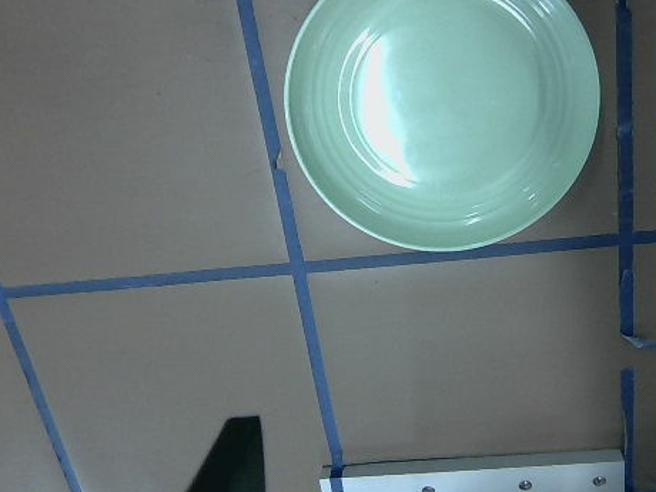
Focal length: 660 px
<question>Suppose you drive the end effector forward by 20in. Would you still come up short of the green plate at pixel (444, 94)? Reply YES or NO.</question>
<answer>NO</answer>
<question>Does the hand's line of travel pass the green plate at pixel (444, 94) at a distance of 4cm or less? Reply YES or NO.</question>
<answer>NO</answer>
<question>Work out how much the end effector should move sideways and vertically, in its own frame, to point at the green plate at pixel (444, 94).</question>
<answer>right by 0.5in; up by 3.6in</answer>
